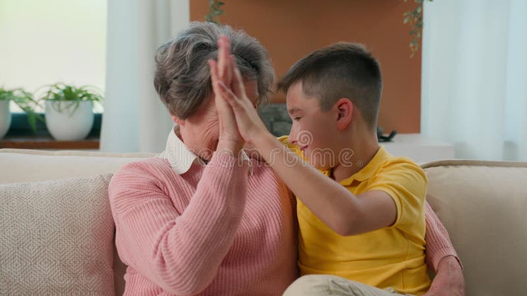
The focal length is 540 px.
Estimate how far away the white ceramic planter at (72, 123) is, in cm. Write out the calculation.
Endpoints: (45, 120), (93, 120)
Physical span ≈ 29.7 cm
Span in the image = 93 - 45 = 48 px
Distance from the camera = focal length * physical span / span in the image = 540 * 29.7 / 48 = 334.1 cm
